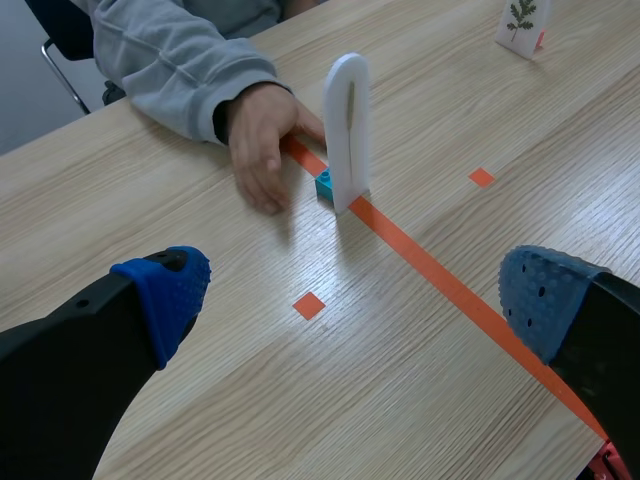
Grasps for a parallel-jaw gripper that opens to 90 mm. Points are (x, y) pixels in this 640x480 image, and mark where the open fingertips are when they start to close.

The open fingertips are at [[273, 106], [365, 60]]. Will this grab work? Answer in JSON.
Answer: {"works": false, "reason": "misses"}

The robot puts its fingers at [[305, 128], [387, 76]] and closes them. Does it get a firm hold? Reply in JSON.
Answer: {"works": true}

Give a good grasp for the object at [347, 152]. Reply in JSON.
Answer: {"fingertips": [[315, 100], [377, 99]]}

